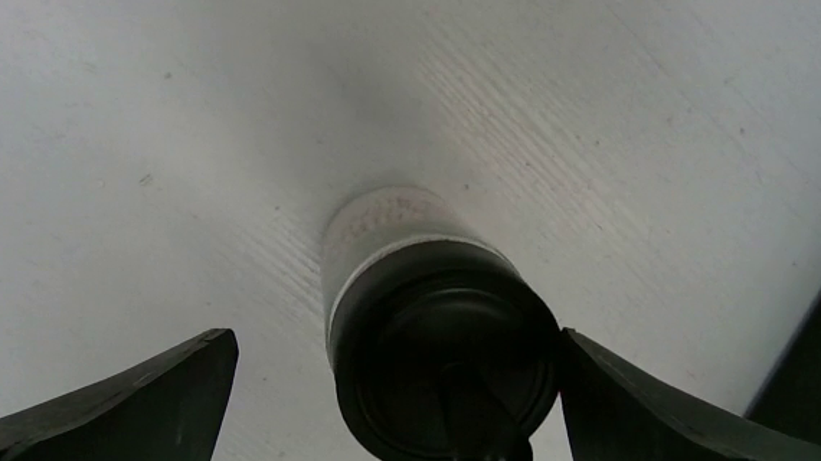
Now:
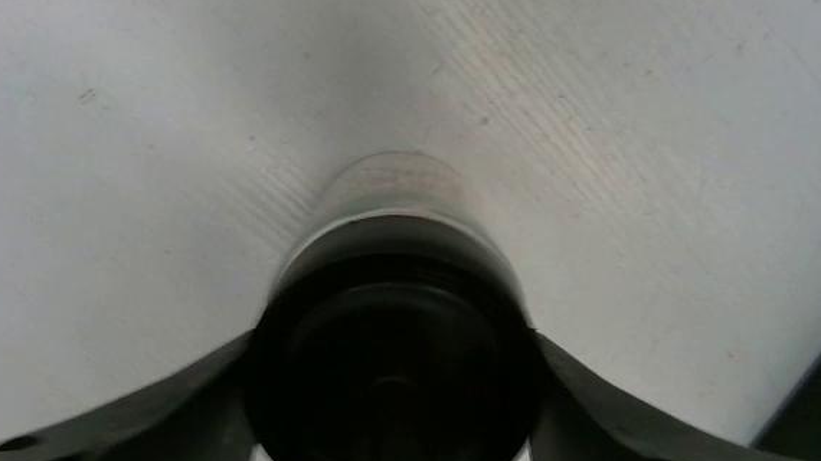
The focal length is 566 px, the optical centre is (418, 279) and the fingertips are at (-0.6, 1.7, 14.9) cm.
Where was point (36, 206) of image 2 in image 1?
[101, 268]
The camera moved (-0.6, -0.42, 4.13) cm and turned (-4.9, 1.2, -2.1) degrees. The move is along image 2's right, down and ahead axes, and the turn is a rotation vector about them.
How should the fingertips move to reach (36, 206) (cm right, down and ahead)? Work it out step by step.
In image 1: (101, 268)
Lens distortion: small
With the camera's turn undone = (101, 268) rotated by (4.9, -1.2, 2.1) degrees = (85, 207)
Disparity in x = 85 - 36 = 49 px
Pixels from centre = 85 - 418 = -333 px
Depth = (focal length * move right - pixels from centre * move ahead) / disparity = (566 * (-0.6) - (-333) * 4.13) / 49 = (-339.6 - (-1375.29)) / 49 = 1035.69 / 49 = 21.1 cm
Right of the camera ~ -14.4 cm
Down from the camera ~ -2.8 cm
Offset = (right, down, depth) - fingertips = (-14.4, -2.8, 21.1) - (-0.6, 1.7, 14.9) = (-13.8, -4.5, 6.2) cm
Is that point where the fingertips would close? no
